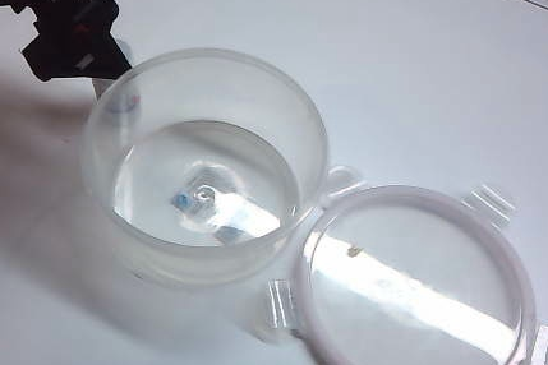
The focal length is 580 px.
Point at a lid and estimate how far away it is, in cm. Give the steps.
Location: (414, 295)
Endpoints: (296, 300), (532, 300)
Apparent span = 532 - 296 = 236 px
True span: about 15.8 cm
Depth = focal length * true span / apparent span = 580 * 15.8 / 236 = 38.8 cm
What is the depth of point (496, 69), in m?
0.50
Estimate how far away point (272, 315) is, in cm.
38.9
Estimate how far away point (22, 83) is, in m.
0.48
